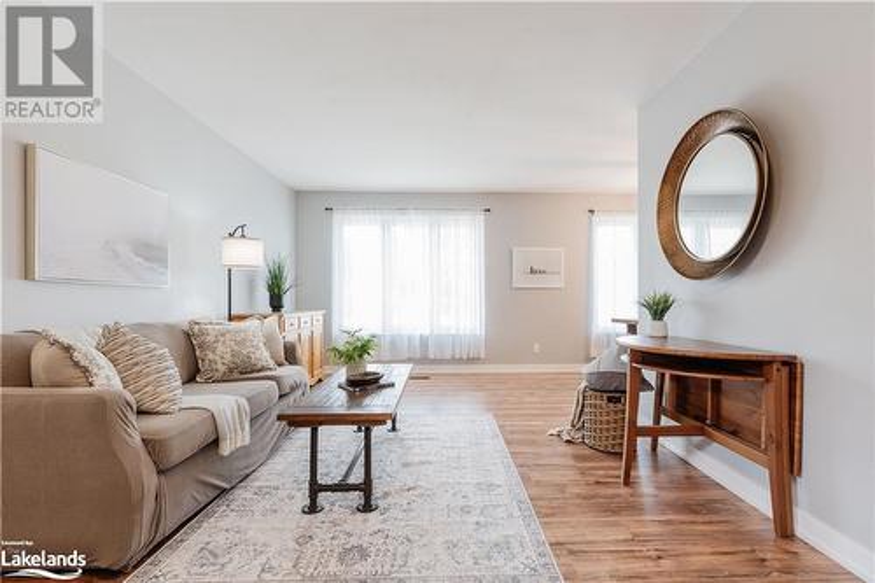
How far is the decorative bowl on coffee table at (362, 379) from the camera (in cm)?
284.1
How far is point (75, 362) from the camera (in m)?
1.903
